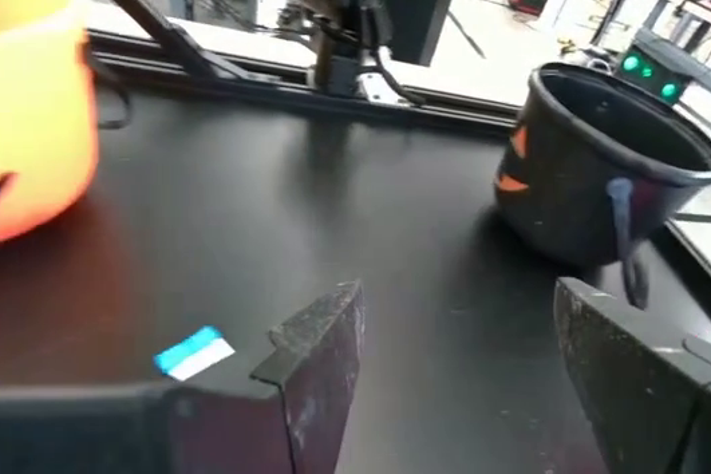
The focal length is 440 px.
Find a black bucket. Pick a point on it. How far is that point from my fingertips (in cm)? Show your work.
Where the fingertips would meet: at (459, 304), depth ≈ 10.9 cm
Black bucket: at (608, 164), depth ≈ 31.5 cm
Forward = object depth - fingertip depth = 31.5 - 10.9 = 20.6 cm
Right of the fingertips ≈ 12.8 cm
Down from the fingertips ≈ -6.6 cm
Straight-line distance = sqrt(forward^2 + right^2 + down^2) = sqrt(20.6^2 + 12.8^2 + (-6.6)^2) = 25.1 cm
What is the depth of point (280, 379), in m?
0.06
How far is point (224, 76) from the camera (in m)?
0.45
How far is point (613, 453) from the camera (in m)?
0.08
